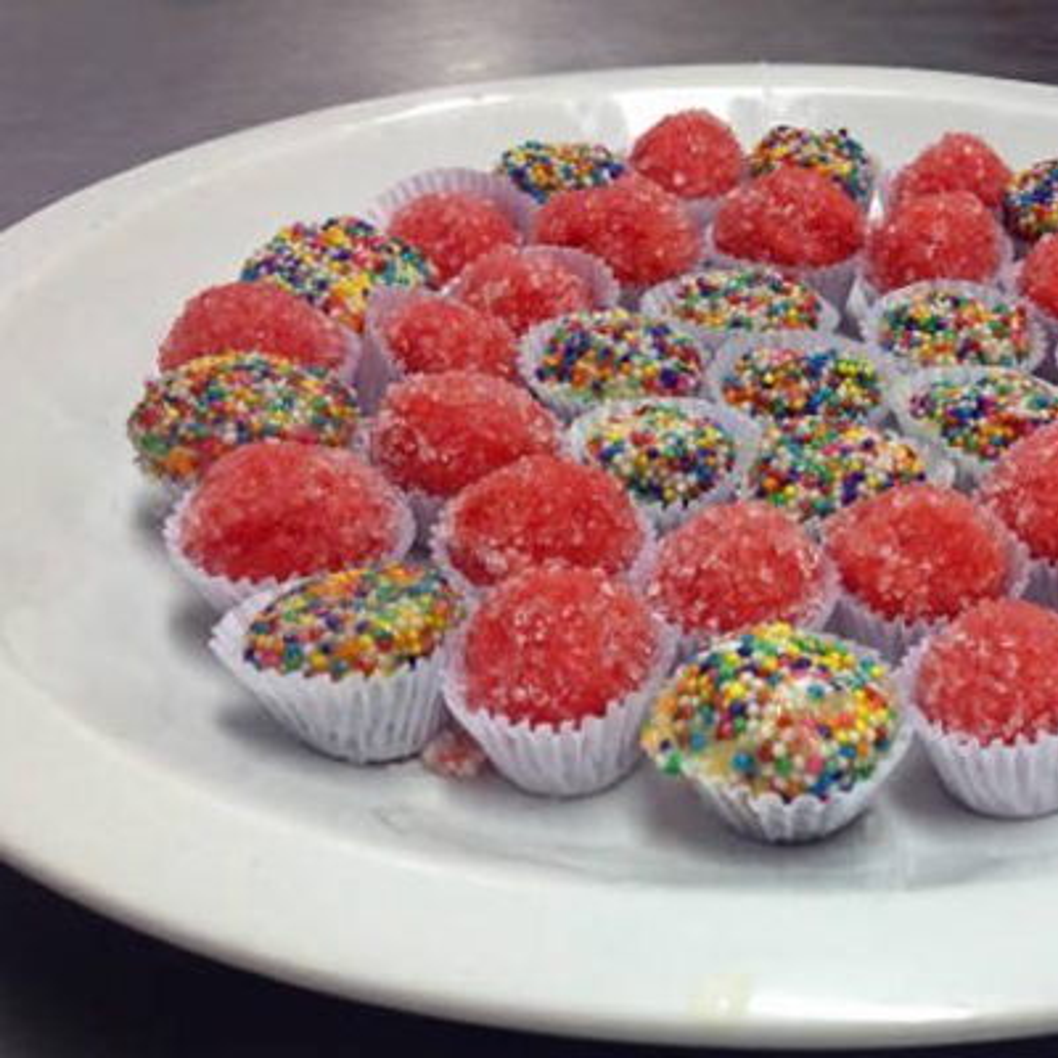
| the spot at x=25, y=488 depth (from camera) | 45.6 centimetres |
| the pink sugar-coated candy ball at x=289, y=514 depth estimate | 42.7 centimetres |
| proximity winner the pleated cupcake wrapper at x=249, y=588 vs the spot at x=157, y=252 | the pleated cupcake wrapper at x=249, y=588 |
